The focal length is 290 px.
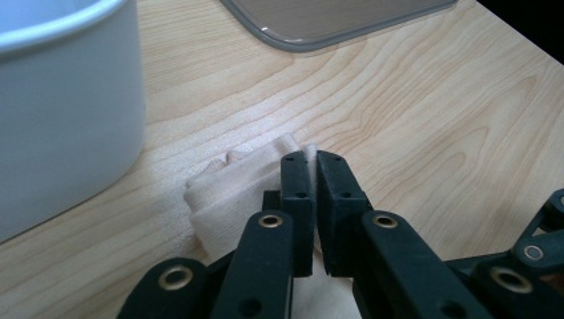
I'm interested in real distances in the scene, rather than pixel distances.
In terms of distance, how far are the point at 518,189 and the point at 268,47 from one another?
0.197m

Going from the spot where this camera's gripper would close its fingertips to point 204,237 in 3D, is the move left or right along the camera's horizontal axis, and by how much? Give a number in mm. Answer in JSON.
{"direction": "left", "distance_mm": 36}

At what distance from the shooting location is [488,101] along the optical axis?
0.248m

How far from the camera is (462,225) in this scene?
0.164 metres

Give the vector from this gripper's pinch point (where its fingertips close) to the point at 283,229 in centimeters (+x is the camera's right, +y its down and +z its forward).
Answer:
(-0.9, 0.8, -4.7)

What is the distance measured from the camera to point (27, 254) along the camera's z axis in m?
0.098

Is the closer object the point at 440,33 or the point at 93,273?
the point at 93,273

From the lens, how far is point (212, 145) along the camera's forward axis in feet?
0.468

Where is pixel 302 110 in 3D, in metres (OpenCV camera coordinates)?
(0.012, -0.030, 0.174)

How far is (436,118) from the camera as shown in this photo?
0.211 m

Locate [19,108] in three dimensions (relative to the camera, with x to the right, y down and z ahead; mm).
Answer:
(-55, -11, 60)

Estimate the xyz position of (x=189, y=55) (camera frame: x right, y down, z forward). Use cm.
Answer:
(-5.5, -6.2, 17.1)

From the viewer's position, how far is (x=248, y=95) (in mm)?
168

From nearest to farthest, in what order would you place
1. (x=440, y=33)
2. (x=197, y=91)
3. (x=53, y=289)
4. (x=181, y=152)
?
1. (x=53, y=289)
2. (x=181, y=152)
3. (x=197, y=91)
4. (x=440, y=33)

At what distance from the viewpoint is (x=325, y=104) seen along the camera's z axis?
7.21 inches

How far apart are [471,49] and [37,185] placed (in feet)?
1.176

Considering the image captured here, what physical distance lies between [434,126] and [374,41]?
3.55 inches

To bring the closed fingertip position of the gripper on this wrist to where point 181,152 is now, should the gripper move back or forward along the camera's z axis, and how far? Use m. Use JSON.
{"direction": "forward", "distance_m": 0.022}

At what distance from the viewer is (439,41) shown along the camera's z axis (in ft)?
0.918

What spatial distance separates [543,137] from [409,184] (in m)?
0.170

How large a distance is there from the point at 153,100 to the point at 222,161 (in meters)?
0.050

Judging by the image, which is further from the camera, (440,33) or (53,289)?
(440,33)

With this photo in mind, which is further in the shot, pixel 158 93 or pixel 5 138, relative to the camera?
pixel 158 93

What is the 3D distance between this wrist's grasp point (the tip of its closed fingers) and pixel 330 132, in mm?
66

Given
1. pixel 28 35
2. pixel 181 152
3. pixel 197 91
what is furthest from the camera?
pixel 197 91

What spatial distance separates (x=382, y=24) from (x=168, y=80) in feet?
0.654

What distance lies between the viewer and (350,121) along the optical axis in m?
0.181
